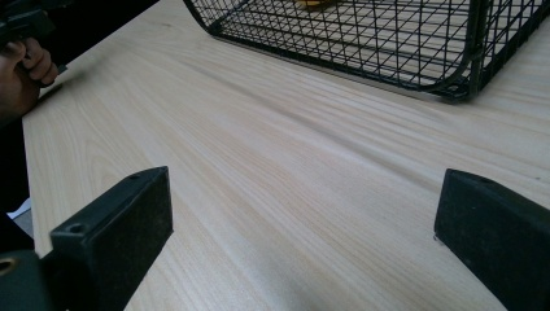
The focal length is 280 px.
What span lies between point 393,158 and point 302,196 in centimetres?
5.4

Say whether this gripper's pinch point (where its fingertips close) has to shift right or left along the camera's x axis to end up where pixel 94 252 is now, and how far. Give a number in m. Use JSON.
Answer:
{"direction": "left", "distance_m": 0.044}

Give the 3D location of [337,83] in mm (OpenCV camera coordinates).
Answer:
(47, -54, 210)

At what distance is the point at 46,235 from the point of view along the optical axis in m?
0.225

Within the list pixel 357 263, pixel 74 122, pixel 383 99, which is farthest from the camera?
pixel 74 122

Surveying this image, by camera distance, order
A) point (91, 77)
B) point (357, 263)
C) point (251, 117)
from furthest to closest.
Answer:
point (91, 77) → point (251, 117) → point (357, 263)

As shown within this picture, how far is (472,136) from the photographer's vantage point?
0.473ft

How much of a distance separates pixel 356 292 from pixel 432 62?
15.2cm

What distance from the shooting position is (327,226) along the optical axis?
143 millimetres

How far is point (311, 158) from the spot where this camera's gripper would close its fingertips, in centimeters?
6.4

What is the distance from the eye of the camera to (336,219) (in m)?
0.143

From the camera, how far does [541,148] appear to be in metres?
0.129

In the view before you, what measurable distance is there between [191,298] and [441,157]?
14.8cm

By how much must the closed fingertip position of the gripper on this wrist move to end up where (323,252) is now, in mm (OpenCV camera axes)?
(15, 40, 23)

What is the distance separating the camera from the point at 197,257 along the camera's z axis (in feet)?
0.524

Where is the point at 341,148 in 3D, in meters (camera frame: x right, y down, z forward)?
(0.041, -0.004, 0.171)

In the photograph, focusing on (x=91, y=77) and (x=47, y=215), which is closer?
(x=47, y=215)

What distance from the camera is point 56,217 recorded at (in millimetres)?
235

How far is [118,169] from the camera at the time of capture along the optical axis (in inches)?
9.69

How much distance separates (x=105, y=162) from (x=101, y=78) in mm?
224

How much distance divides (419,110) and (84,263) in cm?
17.4

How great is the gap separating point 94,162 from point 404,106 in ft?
0.899

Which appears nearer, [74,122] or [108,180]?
[108,180]

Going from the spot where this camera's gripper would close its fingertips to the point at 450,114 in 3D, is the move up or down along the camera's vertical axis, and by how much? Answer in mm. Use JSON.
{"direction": "up", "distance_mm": 29}

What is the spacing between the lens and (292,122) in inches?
7.95

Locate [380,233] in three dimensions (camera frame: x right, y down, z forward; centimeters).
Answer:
(4.9, 3.7, 13.1)

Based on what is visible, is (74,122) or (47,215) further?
(74,122)
